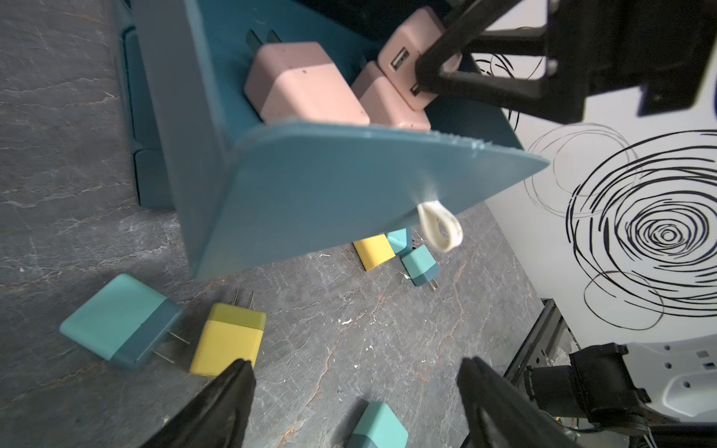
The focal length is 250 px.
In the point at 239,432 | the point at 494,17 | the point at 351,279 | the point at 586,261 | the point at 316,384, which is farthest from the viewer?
the point at 586,261

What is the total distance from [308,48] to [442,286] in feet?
1.195

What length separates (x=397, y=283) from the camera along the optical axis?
0.343 m

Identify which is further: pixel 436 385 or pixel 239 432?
pixel 436 385

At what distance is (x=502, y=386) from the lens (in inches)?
2.90

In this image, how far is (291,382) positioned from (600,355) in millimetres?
401

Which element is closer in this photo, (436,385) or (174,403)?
(174,403)

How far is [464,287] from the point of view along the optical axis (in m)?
0.431

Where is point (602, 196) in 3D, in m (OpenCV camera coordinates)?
(0.535, -0.061, 0.543)

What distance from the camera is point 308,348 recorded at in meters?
0.238

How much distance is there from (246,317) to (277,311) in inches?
1.75

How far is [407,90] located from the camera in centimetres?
15.2

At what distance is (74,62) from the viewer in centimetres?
22.7

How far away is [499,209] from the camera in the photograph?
691mm

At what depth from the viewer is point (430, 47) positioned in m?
0.131

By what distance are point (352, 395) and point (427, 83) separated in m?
0.254

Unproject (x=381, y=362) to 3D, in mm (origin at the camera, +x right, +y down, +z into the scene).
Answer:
(28, 140, 277)
